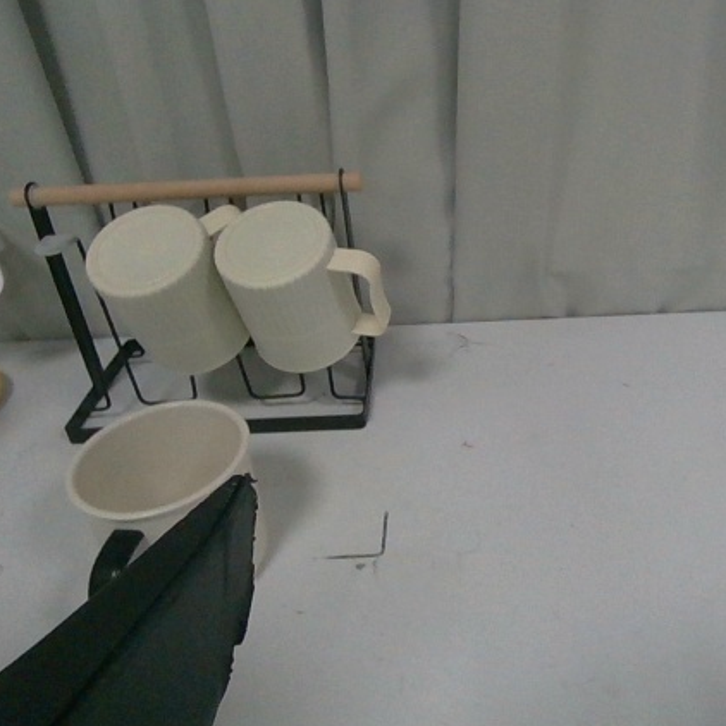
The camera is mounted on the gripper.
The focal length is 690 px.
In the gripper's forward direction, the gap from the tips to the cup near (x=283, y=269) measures 0.30 m.
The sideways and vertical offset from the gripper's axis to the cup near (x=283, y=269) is 0.12 m left and 0.11 m down.
